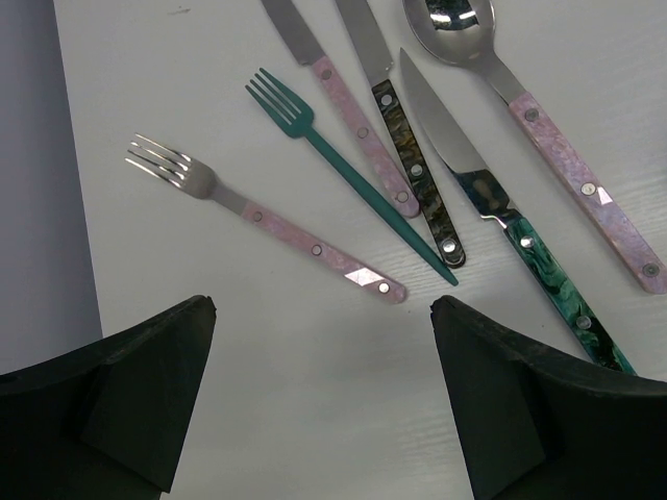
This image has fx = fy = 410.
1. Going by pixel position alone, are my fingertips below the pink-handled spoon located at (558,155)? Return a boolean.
true
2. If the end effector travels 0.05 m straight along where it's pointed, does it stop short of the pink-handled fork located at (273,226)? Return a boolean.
true
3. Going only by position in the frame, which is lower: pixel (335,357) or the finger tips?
pixel (335,357)
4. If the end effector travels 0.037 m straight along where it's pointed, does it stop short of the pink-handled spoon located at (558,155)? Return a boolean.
true
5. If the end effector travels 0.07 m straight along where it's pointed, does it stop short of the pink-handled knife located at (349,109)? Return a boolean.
true
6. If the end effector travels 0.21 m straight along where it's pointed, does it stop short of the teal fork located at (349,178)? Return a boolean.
false
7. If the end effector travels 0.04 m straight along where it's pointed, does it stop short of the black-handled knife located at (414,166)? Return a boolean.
true
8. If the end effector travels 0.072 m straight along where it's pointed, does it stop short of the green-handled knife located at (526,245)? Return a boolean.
false
